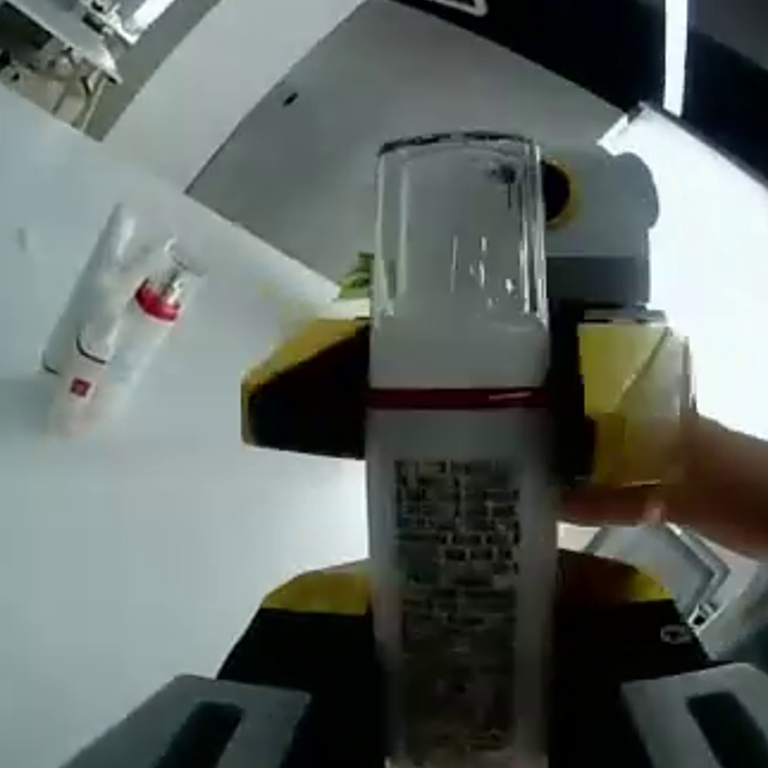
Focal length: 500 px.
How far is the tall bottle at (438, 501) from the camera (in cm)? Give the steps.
Real size ≈ 2.8 cm
Edge pixels: (368, 502), (554, 501)
Apparent size = √((554 − 368)² + (502 − 501)²) = 186 px
Distance = focal length × real size / apparent size = 500 × 2.8 / 186 = 7.5 cm
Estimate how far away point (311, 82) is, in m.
3.232
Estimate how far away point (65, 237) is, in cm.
50.5
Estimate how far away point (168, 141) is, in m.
2.370
